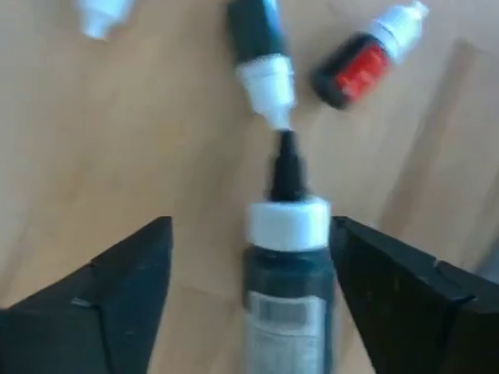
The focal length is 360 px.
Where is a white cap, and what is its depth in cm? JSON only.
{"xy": [289, 225], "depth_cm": 11.6}
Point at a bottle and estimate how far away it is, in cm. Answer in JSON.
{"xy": [346, 76], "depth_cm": 12.6}
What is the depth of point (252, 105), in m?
0.140
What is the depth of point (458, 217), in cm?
15.7
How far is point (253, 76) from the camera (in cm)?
12.4
